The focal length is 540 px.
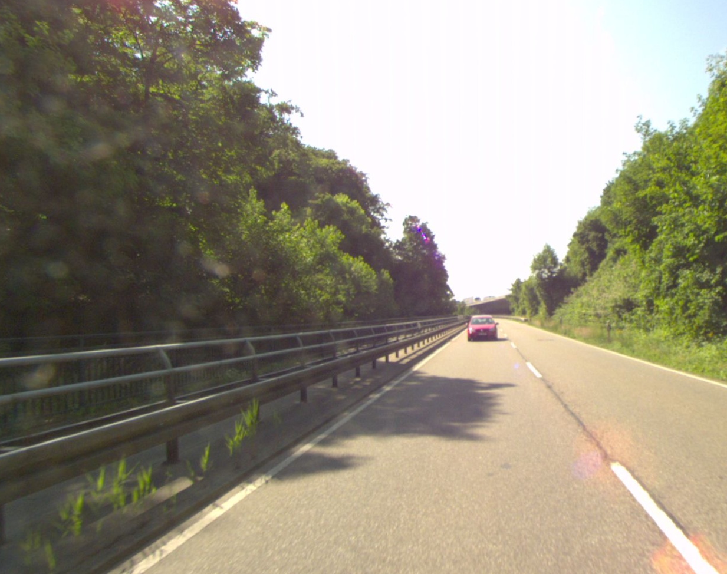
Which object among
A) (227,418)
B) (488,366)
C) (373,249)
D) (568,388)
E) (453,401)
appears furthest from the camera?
(373,249)

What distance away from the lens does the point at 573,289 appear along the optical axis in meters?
46.6

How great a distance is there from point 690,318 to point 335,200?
180 feet

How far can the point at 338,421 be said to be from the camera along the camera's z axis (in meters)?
8.82

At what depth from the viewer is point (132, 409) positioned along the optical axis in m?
10.3

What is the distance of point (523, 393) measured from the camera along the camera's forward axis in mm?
10583

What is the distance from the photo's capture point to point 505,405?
9417 mm

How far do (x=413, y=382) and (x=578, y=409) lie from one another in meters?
5.79

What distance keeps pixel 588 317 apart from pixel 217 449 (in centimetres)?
2886

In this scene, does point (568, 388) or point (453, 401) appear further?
point (568, 388)

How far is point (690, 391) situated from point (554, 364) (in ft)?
22.0

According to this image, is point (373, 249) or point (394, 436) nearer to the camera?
point (394, 436)

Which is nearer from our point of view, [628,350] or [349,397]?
[349,397]

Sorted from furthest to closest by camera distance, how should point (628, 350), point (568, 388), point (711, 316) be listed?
point (628, 350) > point (711, 316) > point (568, 388)

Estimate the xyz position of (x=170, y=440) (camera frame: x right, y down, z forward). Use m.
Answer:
(-1.70, 1.45, 5.49)

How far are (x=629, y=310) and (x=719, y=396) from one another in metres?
17.0

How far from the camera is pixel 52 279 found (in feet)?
53.5

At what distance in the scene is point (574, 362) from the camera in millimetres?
16293

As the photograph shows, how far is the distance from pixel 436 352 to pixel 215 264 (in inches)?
370

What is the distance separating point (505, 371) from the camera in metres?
14.9

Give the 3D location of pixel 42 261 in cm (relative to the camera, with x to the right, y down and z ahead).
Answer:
(-939, -68, 1932)

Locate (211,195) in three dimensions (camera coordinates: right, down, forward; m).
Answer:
(-4.54, -2.90, 19.21)

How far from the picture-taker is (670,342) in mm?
15611
